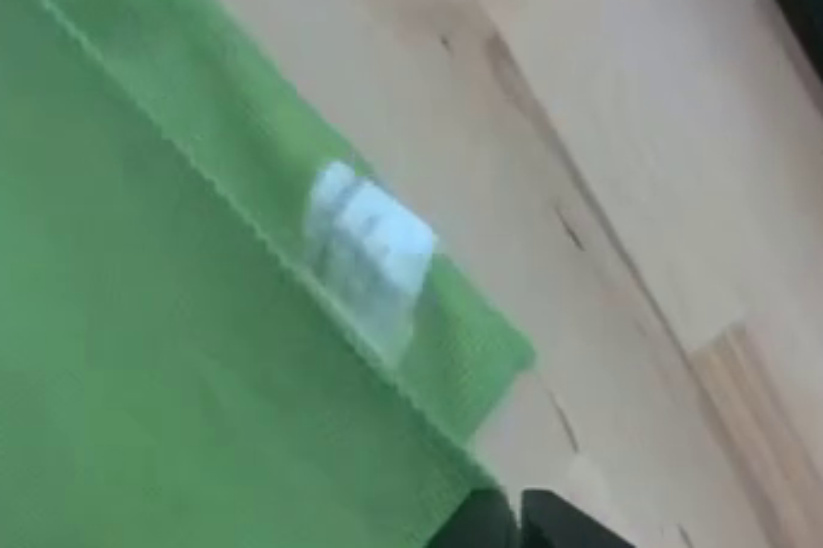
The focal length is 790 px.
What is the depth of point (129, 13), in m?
0.203
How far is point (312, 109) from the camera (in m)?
0.216
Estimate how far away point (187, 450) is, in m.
0.196
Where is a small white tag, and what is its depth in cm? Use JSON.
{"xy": [365, 252], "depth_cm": 21.4}
